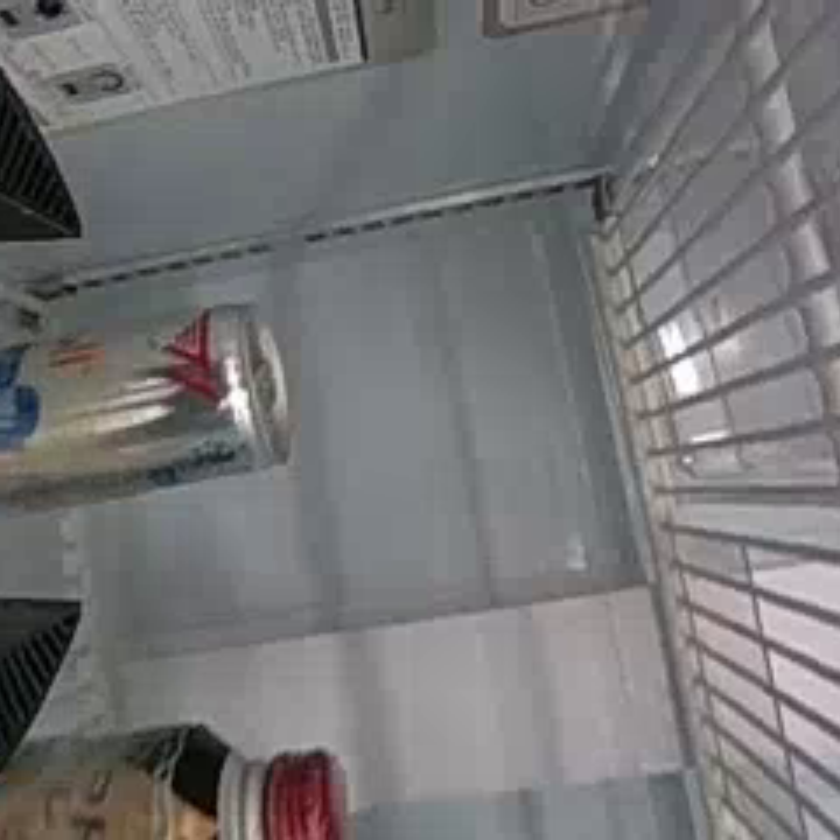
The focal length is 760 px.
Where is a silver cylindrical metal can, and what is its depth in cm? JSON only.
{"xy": [61, 418], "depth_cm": 21.9}
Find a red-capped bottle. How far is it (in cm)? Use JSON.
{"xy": [96, 792], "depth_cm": 21.7}
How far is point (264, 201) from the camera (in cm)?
32.0
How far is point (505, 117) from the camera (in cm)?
28.0
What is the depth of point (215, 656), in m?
0.374
